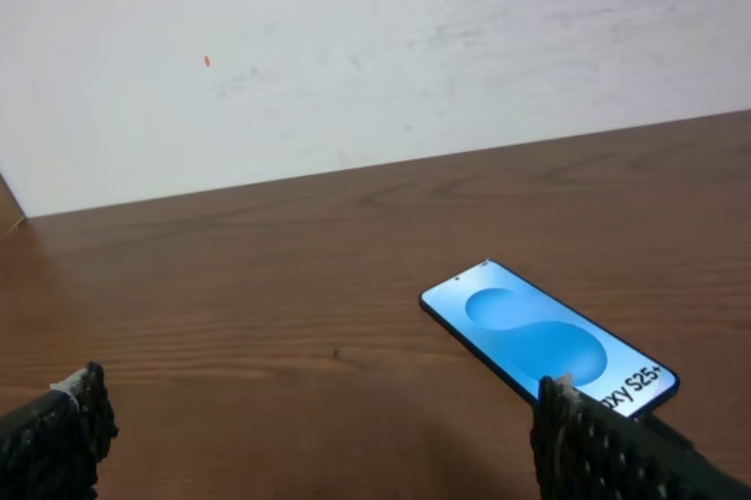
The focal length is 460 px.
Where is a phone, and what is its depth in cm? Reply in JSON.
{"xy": [535, 341], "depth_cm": 29.6}
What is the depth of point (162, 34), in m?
0.55
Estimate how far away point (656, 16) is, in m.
0.50
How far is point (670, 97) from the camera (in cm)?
54.1
